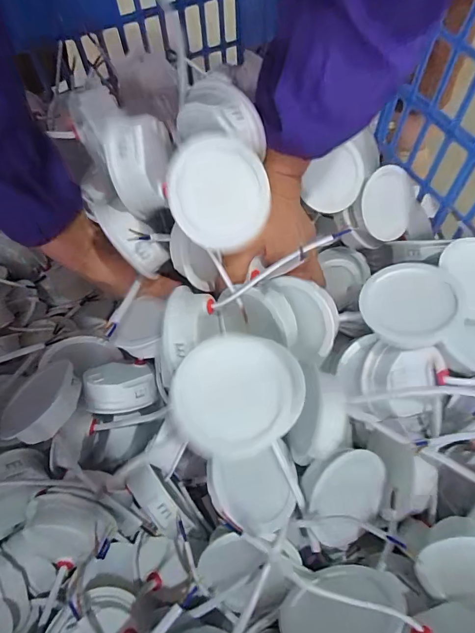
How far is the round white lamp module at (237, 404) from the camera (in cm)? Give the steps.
Opposite edges: (169, 395), (305, 395)
Physical span: about 8.5 cm
Span in the image = 305 - 169 = 136 px
Focal length: about 380 px
Distance from the camera = focal length * physical span / span in the image = 380 * 8.5 / 136 = 23.8 cm
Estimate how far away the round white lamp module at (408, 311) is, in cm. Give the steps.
Opposite edges: (359, 306), (458, 306)
Physical span: about 7.6 cm
Span in the image = 458 - 359 = 99 px
Distance from the camera = focal length * physical span / span in the image = 380 * 7.6 / 99 = 29.2 cm
